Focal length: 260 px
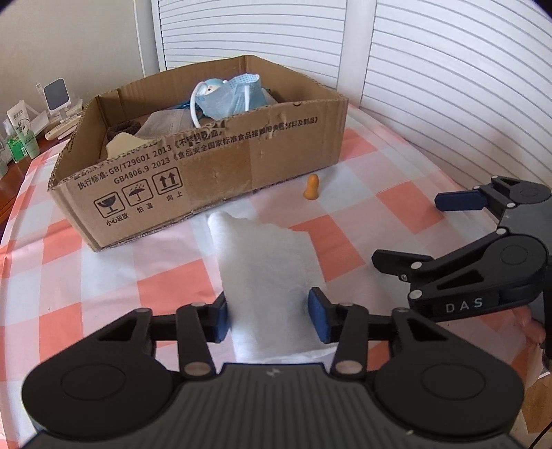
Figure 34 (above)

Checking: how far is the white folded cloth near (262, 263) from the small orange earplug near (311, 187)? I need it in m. 0.102
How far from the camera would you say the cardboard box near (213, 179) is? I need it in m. 0.195
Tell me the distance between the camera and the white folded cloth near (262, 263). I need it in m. 0.145
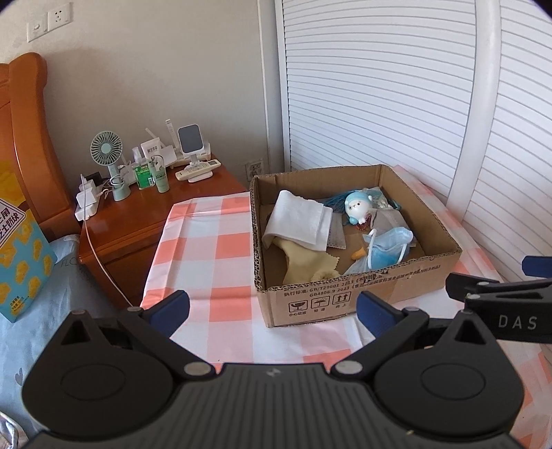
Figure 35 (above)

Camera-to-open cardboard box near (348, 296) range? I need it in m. 0.267
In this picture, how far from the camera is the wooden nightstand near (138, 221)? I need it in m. 0.583
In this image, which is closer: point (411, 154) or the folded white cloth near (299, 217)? folded white cloth near (299, 217)
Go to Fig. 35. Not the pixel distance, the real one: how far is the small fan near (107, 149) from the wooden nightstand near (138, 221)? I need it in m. 0.250
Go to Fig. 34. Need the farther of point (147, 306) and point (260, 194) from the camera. point (260, 194)
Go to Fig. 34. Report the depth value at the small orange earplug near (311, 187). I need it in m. 0.220
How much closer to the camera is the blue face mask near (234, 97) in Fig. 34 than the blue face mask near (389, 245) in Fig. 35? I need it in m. 0.093
